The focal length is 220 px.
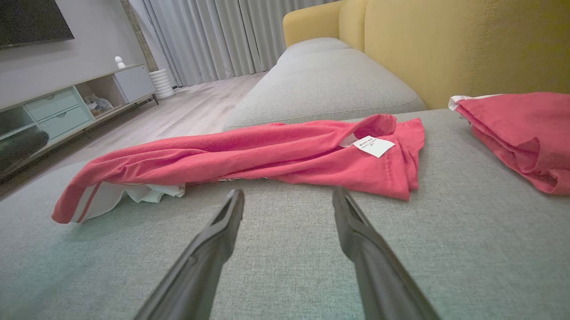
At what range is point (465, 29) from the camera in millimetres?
435

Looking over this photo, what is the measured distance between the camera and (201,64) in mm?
3437

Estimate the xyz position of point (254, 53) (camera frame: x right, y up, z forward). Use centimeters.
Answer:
(-46.5, 188.6, 328.9)

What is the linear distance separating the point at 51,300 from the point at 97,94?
9.684 ft

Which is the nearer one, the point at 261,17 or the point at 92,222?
the point at 92,222

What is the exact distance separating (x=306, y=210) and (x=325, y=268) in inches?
2.33

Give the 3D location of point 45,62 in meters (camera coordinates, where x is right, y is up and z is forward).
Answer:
(-2.173, 1.054, 1.855)

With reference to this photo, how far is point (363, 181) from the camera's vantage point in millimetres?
207

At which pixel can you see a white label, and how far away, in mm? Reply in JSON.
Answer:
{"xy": [374, 144], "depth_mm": 234}

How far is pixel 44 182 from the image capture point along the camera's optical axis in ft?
1.36

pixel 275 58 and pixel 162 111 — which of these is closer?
pixel 162 111

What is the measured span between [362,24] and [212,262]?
1.66 m

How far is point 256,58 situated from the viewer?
3.32 meters

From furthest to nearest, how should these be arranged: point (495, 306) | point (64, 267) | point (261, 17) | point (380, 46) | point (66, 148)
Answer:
point (261, 17)
point (66, 148)
point (380, 46)
point (64, 267)
point (495, 306)

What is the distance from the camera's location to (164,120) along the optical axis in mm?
2074

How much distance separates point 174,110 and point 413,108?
241.6cm

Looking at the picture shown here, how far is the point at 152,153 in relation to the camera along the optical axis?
25.4 centimetres

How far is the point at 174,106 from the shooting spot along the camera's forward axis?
2.53m
